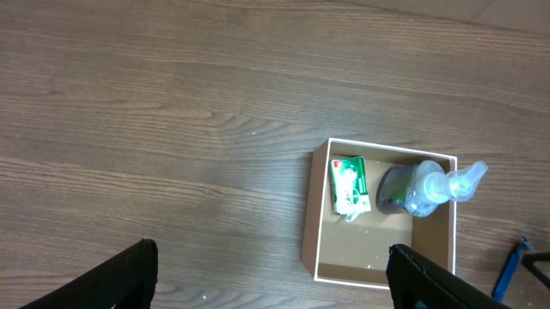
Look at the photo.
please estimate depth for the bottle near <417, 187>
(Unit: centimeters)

Roughly 36.9 cm from the viewpoint.

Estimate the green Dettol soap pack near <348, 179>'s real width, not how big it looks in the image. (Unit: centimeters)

About 5.5 cm.

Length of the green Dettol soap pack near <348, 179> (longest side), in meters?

Probably 0.102 m.

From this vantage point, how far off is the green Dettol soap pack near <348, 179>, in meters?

0.444 m, roughly.

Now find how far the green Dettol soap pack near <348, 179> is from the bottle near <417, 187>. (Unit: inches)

The distance is about 4.1 in.

